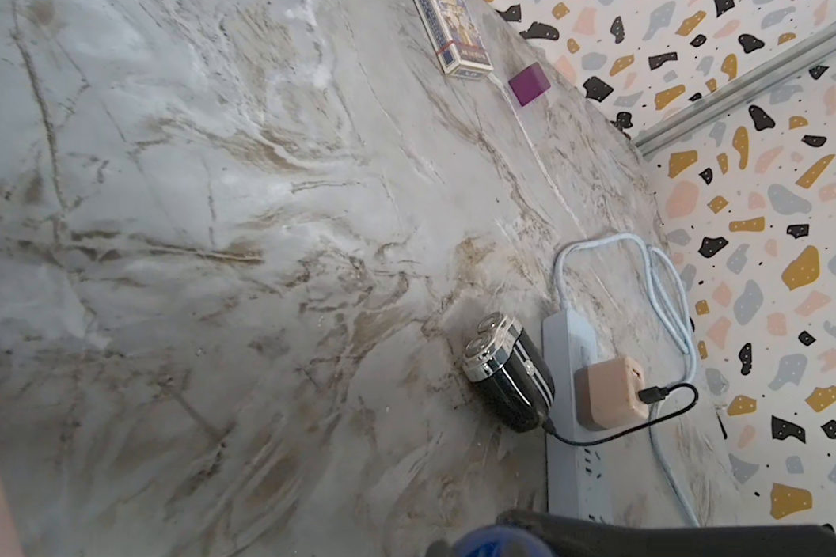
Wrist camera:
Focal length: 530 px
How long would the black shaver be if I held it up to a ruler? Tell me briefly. Best guess, 7.4 cm.
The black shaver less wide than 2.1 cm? no
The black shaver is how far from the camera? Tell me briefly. The black shaver sits about 33.6 cm away.
